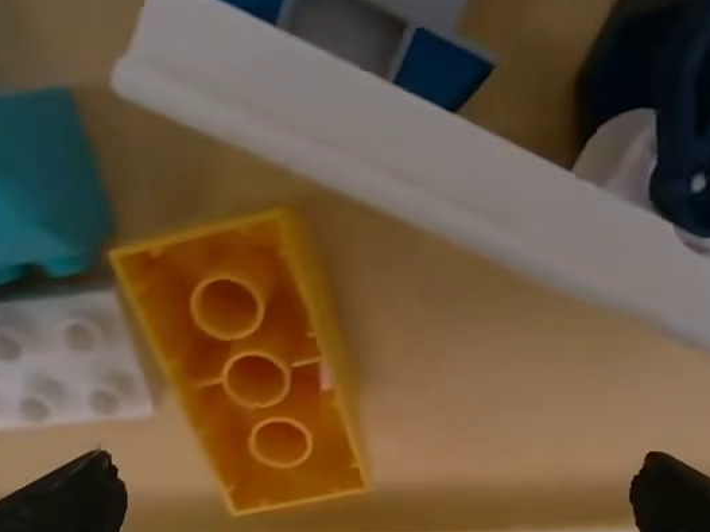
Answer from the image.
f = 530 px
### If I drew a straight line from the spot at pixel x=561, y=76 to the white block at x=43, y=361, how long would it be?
12.8 cm

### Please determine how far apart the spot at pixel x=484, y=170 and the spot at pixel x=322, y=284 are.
5.4 cm

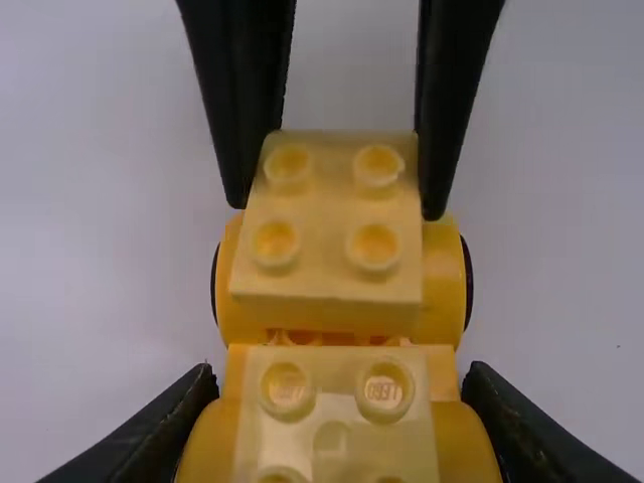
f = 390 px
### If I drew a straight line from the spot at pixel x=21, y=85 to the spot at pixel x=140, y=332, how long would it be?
14.7 cm

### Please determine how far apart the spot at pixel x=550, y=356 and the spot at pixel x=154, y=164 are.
14.6 cm

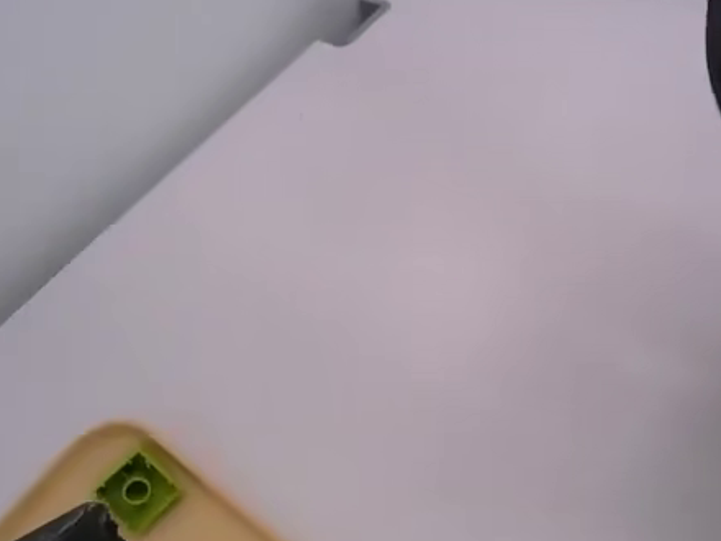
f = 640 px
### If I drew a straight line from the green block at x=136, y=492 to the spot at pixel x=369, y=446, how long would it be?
12.5 cm

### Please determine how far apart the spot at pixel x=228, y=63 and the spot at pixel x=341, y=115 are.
10.9 cm

